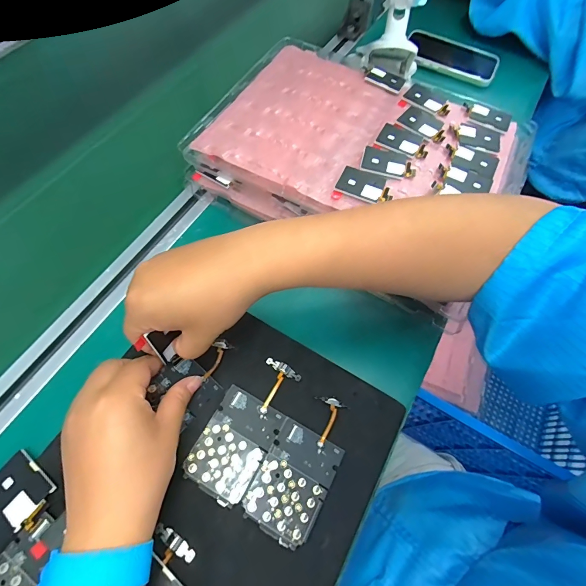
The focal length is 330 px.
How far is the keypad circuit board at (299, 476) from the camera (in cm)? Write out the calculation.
Edge pixels: (317, 435), (267, 534)
Actual span ≈ 9.2 cm
Span in the image = √((317 − 267)² + (534 − 435)²) = 111 px
Distance = focal length × actual span ÷ span in the image = 330 × 9.2 ÷ 111 = 27.4 cm
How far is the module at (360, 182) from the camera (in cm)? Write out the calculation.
Edge pixels: (339, 177), (383, 193)
Actual span ≈ 4.8 cm
Span in the image = √((383 − 339)² + (193 − 177)²) = 47 px
Distance = focal length × actual span ÷ span in the image = 330 × 4.8 ÷ 47 = 33.7 cm
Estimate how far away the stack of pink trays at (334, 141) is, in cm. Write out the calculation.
Edge pixels: (226, 94), (516, 193)
Actual span ≈ 36.3 cm
Span in the image = √((516 − 226)² + (193 − 94)²) = 306 px
Distance = focal length × actual span ÷ span in the image = 330 × 36.3 ÷ 306 = 39.1 cm
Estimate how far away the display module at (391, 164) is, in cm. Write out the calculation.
Edge pixels: (362, 157), (415, 171)
Actual span ≈ 5.9 cm
Span in the image = √((415 − 362)² + (171 − 157)²) = 55 px
Distance = focal length × actual span ÷ span in the image = 330 × 5.9 ÷ 55 = 35.4 cm
